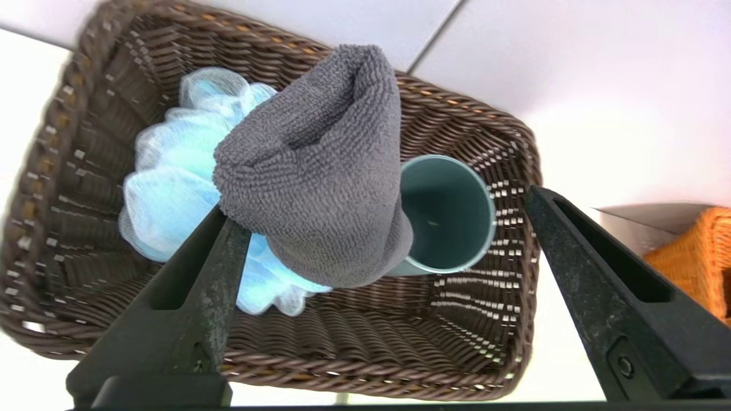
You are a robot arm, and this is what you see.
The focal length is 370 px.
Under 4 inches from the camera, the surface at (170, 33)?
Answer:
No
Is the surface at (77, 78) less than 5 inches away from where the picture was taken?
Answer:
No
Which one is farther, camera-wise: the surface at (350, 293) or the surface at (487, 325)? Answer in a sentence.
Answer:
My answer is the surface at (350, 293).
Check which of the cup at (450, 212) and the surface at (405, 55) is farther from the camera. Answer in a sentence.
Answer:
My answer is the cup at (450, 212).
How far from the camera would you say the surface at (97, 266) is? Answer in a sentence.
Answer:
The depth is 8.3 inches.
